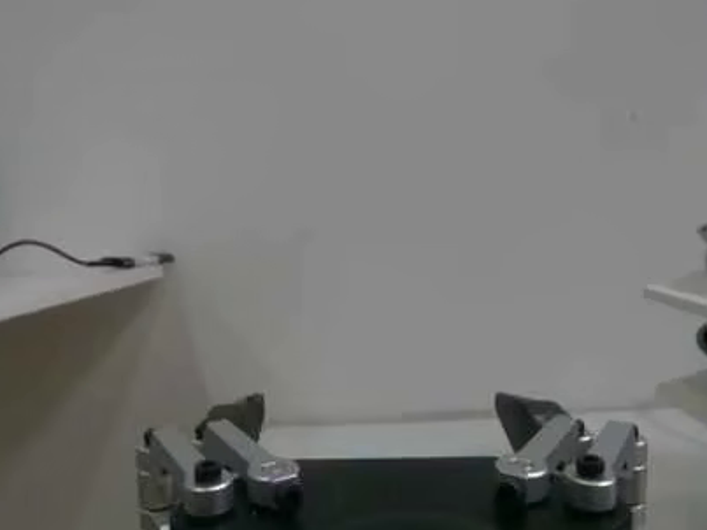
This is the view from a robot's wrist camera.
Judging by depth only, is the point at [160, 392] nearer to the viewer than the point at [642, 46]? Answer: no
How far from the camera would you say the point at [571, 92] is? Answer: 24.7 inches
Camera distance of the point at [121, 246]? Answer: 27.9 inches
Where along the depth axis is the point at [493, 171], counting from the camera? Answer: 25.5 inches
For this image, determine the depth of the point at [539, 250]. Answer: 25.6 inches
